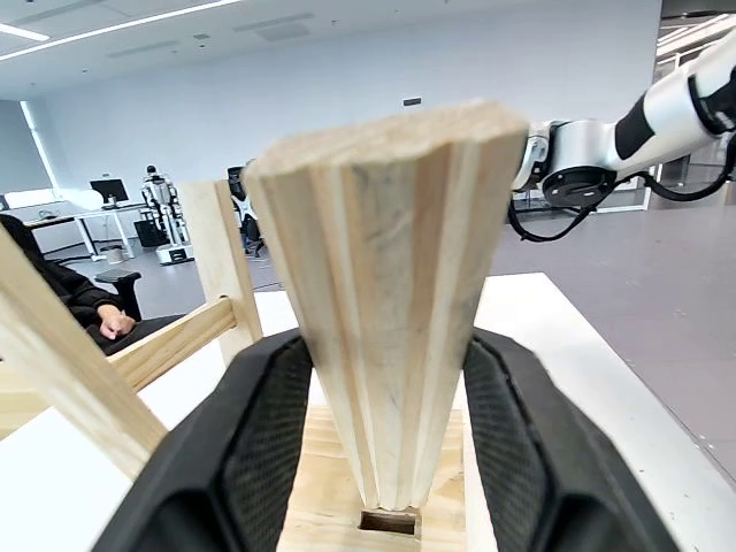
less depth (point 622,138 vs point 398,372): point 398,372
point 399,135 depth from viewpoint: 0.06 m
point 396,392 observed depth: 0.09 m
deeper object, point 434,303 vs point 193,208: point 193,208
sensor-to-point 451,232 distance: 0.06 m
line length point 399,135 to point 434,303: 0.03 m
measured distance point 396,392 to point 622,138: 0.36 m
